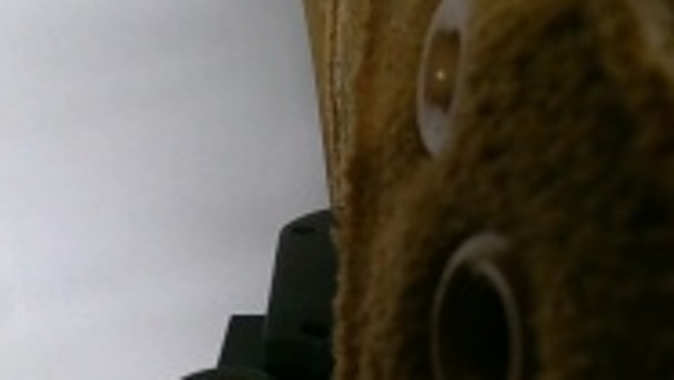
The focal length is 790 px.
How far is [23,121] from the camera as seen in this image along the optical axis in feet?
0.570

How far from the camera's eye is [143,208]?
0.588ft

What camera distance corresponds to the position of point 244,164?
0.580 feet

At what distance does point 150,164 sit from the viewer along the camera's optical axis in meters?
0.177

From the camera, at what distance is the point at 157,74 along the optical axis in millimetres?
172

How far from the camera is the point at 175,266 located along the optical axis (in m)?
0.182

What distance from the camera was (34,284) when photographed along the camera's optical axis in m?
0.183

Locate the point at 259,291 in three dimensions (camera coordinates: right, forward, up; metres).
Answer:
(-0.018, 0.184, -0.024)

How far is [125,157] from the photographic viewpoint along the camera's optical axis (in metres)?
0.176

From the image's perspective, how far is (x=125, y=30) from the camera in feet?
0.554

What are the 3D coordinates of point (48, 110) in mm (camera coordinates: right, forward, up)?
(-63, 173, 17)
